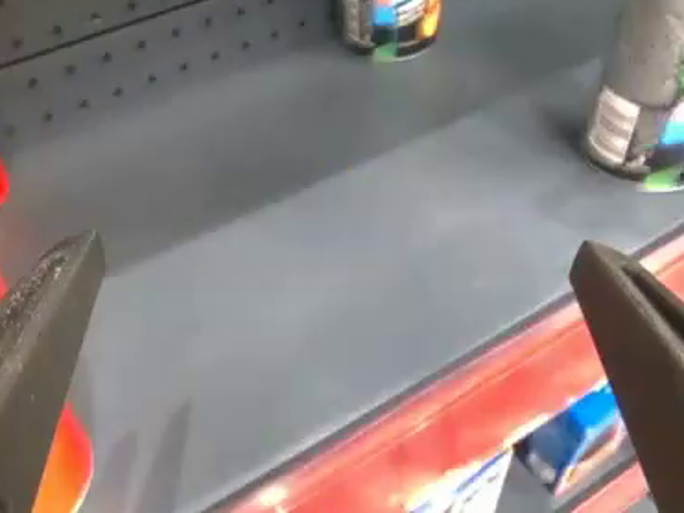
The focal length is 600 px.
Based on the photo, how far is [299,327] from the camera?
261mm

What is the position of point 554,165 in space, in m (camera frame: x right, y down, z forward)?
(0.115, -0.050, 0.345)

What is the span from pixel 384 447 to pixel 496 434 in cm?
6.0

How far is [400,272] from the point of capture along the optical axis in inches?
11.22

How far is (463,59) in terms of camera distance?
1.434 feet

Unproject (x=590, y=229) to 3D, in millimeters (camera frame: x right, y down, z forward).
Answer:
(121, -13, 306)

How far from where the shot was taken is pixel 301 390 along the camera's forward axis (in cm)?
23.7

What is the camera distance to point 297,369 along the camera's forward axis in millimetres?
245

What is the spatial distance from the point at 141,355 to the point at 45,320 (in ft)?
0.54

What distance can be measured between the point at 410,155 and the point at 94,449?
23.1 centimetres

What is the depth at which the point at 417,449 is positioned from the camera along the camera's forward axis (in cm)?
23.4

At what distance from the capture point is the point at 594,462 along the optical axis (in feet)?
1.93

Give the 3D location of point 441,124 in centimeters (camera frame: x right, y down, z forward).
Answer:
(5.9, -8.0, 37.6)

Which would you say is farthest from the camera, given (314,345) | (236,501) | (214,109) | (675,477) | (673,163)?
(214,109)

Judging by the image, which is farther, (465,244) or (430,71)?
(430,71)

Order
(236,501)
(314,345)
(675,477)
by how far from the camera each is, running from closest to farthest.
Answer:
1. (675,477)
2. (236,501)
3. (314,345)

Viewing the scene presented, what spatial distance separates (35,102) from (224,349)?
0.760 ft

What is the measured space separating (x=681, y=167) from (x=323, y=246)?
18.6 centimetres

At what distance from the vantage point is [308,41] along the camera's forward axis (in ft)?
1.53

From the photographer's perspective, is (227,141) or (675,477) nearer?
(675,477)

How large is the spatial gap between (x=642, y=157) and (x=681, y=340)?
0.818 ft

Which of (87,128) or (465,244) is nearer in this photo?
(465,244)

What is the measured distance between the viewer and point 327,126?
1.241 ft
